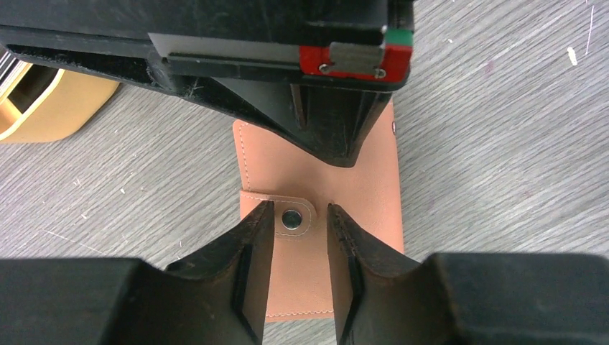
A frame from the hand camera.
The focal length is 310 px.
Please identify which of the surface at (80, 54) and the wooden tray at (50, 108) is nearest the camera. The nearer one is the surface at (80, 54).
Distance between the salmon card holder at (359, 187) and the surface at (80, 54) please The distance is about 4.6 inches.
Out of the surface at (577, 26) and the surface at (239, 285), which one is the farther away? The surface at (577, 26) is the farther one.
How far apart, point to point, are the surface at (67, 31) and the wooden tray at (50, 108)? Roughly 4.3 inches in a straight line.
